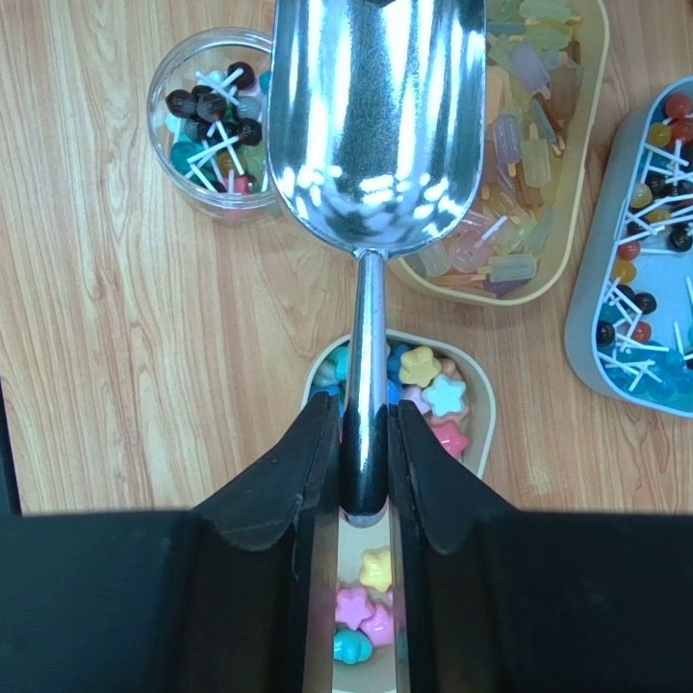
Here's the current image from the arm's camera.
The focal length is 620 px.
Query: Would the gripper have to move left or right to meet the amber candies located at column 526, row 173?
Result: right
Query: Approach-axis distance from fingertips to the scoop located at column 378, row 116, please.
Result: 5.8cm
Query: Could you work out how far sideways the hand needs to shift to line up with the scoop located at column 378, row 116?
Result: 0.3cm right
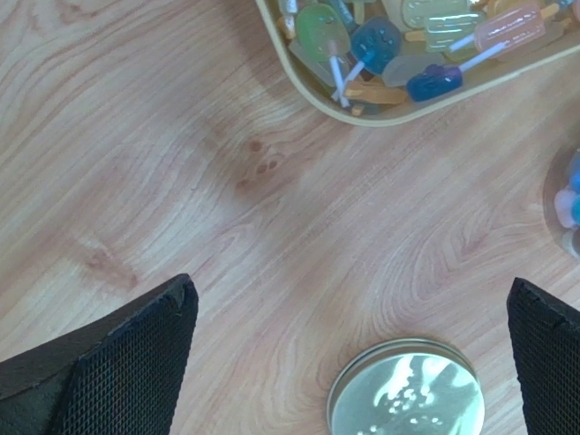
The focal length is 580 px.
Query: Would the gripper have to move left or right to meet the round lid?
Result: right
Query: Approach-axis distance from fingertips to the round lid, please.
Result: 3.4cm
